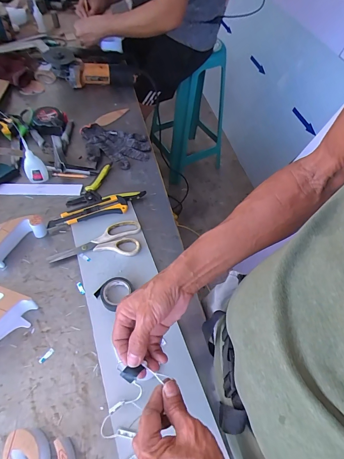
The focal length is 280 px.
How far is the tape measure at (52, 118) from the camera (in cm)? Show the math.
Opposite edges: (32, 117), (67, 118)
True size ≈ 9.7 cm
Apparent size = sqrt((67 - 32)^2 + (118 - 117)^2) = 35 px
Distance = focal length * true size / apparent size = 280 * 9.7 / 35 = 77.6 cm
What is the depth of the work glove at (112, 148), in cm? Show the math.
Opposite edges: (80, 133), (151, 150)
True size ≈ 19.2 cm
Apparent size = sqrt((151 - 80)^2 + (150 - 133)^2) = 73 px
Distance = focal length * true size / apparent size = 280 * 19.2 / 73 = 73.6 cm
